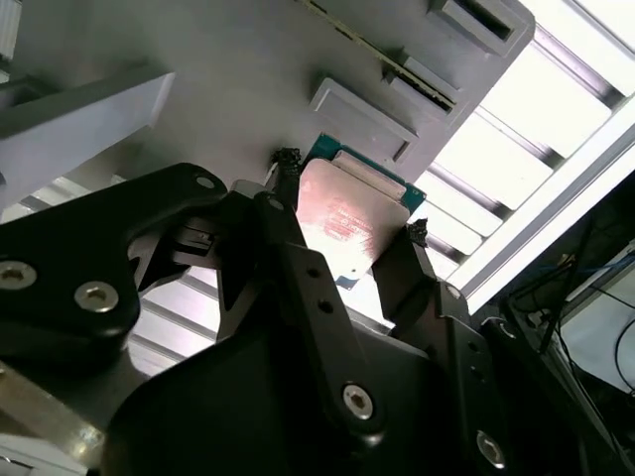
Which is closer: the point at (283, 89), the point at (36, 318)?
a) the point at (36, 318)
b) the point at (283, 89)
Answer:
a) the point at (36, 318)
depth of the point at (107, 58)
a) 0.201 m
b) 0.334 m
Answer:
a) 0.201 m
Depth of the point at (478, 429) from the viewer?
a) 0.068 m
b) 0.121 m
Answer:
a) 0.068 m
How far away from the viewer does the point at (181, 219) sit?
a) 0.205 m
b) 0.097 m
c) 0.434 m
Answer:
b) 0.097 m
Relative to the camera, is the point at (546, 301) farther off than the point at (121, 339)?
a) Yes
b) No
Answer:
a) Yes
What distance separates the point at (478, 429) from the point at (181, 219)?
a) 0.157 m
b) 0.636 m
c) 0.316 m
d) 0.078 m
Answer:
d) 0.078 m
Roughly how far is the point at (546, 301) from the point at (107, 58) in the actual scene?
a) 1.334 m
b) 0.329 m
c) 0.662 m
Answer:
a) 1.334 m
